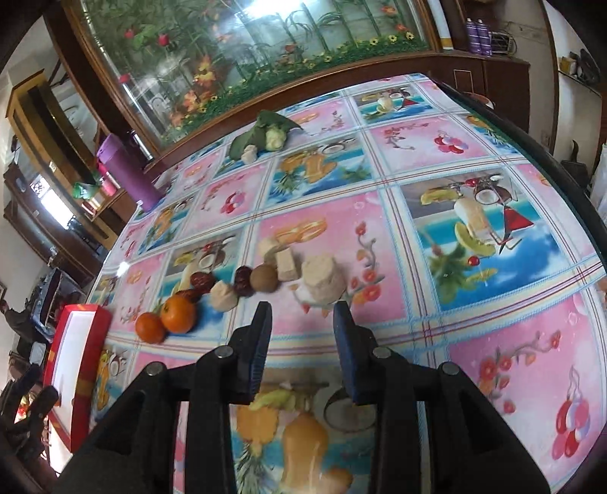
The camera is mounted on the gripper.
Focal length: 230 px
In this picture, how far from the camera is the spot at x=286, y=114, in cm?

43.0 cm

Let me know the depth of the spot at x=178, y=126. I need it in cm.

114.3 cm

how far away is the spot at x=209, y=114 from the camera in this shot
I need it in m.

1.092 m

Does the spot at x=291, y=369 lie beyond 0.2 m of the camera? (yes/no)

no

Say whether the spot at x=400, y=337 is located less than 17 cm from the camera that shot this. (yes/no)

yes

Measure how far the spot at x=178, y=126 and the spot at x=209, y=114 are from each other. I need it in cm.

24.1 cm

